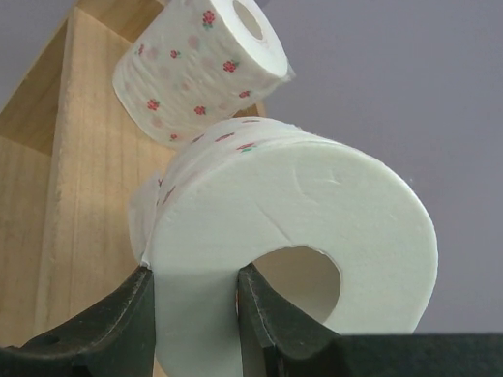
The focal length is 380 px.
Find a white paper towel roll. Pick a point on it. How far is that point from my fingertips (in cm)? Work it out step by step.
Where the fingertips would meet: pixel (198, 264), depth ~ 14.9 cm
White paper towel roll: pixel (208, 58), depth ~ 28.6 cm
Ahead = object depth - fingertip depth = 28.6 - 14.9 = 13.7 cm
Right of the fingertips ~ 0.2 cm
Down from the fingertips ~ -13.8 cm
Total distance = sqrt(ahead**2 + right**2 + down**2) = sqrt(13.7**2 + 0.2**2 + (-13.8)**2) = 19.4 cm
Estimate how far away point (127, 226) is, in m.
0.28
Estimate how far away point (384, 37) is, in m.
0.45
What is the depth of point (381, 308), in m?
0.14
